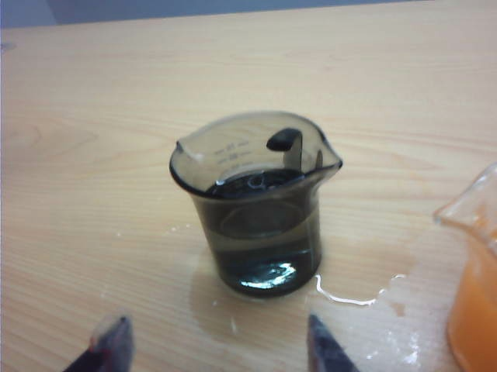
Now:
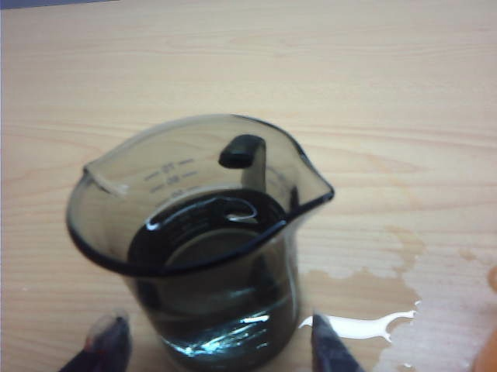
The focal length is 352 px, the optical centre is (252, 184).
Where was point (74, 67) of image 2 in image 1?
[153, 74]
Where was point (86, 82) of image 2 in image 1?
[163, 86]
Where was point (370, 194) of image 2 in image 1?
[390, 184]
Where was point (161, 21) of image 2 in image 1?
[226, 36]
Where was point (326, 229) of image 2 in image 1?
[349, 208]
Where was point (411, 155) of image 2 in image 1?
[432, 156]
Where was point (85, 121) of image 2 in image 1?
[162, 117]
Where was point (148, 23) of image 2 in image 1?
[215, 38]
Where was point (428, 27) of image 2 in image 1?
[470, 47]
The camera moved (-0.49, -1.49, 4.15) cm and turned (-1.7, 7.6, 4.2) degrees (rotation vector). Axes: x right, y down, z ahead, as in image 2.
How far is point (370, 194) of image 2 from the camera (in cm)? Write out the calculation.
Same point in image 1: (390, 184)
Lens distortion: small
With the camera's turn undone = (390, 184) rotated by (1.7, -7.6, -4.2) degrees = (338, 166)
Parallax in x = 338 - 370 = -32 px
Pixels from centre = 338 - 252 = 86 px
Depth = (focal length · move right - pixels from centre · move ahead) / parallax = (352 · (-0.49) - 86 · 4.15) / (-32) = (-172.48 - 356.9) / (-32) = -529.38 / (-32) = 16.5 cm
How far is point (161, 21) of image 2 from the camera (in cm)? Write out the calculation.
Same point in image 1: (226, 36)
Lens distortion: small
With the camera's turn undone = (226, 36) rotated by (1.7, -7.6, -4.2) degrees = (166, 24)
Parallax in x = 166 - 161 = 5 px, too small to triangulate
Depth ≈ 40.8 cm
